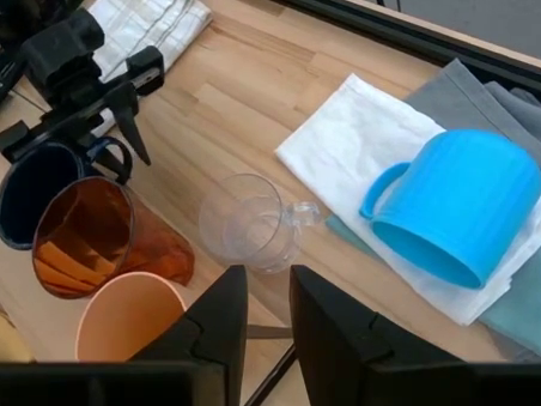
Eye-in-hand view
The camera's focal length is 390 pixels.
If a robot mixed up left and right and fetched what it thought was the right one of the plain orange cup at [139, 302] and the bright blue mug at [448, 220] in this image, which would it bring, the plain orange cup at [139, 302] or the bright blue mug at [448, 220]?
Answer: The plain orange cup.
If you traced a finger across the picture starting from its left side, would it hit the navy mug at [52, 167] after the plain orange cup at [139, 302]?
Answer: No.
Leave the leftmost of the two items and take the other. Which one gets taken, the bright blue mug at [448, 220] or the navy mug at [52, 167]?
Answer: The bright blue mug.
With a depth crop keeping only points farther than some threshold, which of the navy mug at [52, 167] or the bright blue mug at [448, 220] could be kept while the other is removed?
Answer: The navy mug.
